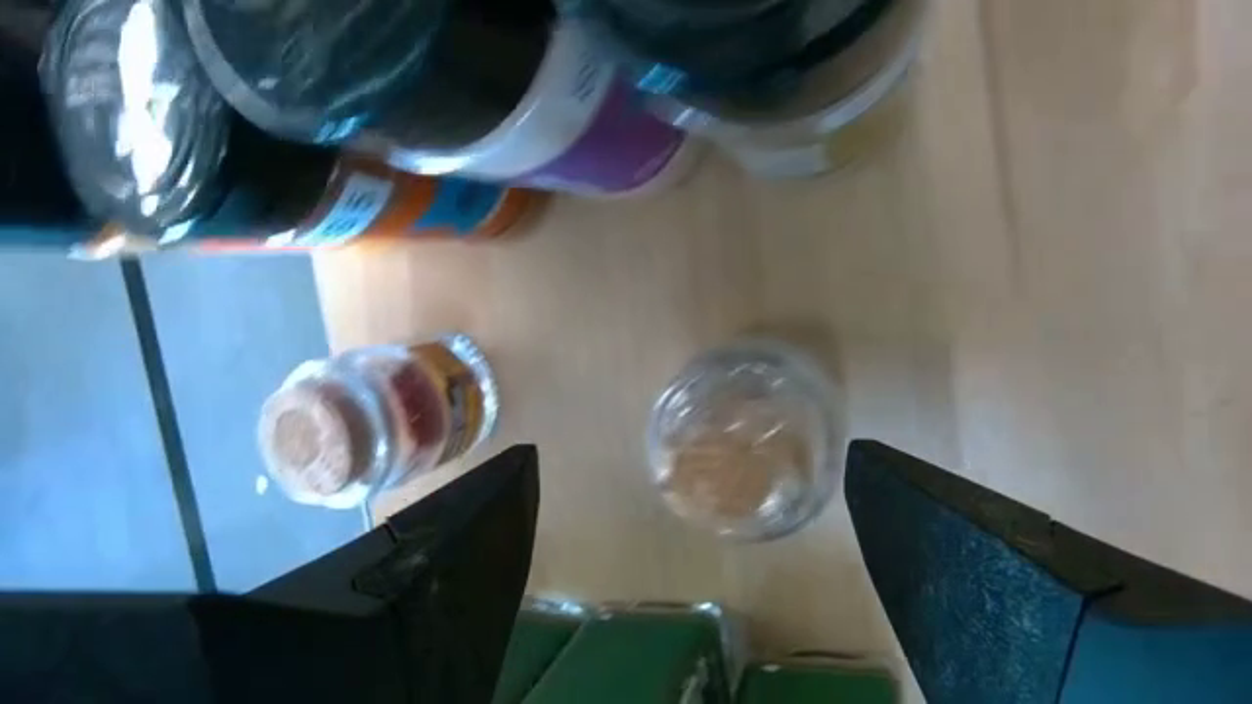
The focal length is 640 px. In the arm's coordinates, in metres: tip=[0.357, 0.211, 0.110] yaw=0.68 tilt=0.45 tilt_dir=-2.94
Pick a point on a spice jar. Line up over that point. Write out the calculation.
Spice jar: pixel (376, 413)
Where the gripper would land: (760, 400)
Gap right in the picture ≈ -0.087 m
Gap up in the picture ≈ -0.001 m
Picture right, in the arm's axes = (cos(yaw), sin(yaw)) = (cos(0.68), sin(0.68)) = (0.778, 0.629)
Picture up, in the arm's axes = (-sin(yaw), cos(yaw)) = (-0.629, 0.778)
Move = gap right × picture right + gap up × picture up = -0.087 × (0.778, 0.629) + (-0.001) × (-0.629, 0.778) = (-0.067, -0.056) m
Goal = tip + move = (0.357, 0.211) + (-0.067, -0.056) = (0.290, 0.155) m
Length of the move = √((-0.067)² + (-0.056)²) = 0.087 m
Lined up before moving (within 0.02 m)? 0.087 ≥ 0.02, so no
